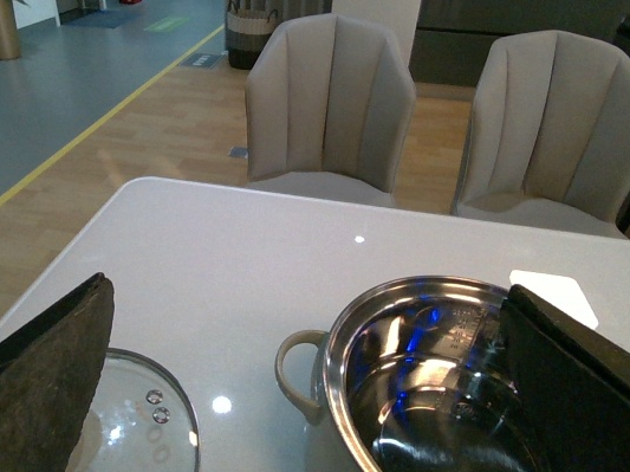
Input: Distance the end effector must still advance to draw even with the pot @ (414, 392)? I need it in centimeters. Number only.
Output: 20.6
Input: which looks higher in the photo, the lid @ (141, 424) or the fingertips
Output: the fingertips
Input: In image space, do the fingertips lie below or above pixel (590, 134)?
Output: below
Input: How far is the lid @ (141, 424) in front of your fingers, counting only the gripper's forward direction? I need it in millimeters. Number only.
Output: 206
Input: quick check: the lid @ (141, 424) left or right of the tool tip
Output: left
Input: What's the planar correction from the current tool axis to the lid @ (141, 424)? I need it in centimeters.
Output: 12.6 to the left, then 35.0 down
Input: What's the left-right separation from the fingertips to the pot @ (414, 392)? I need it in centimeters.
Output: 13.1 to the right
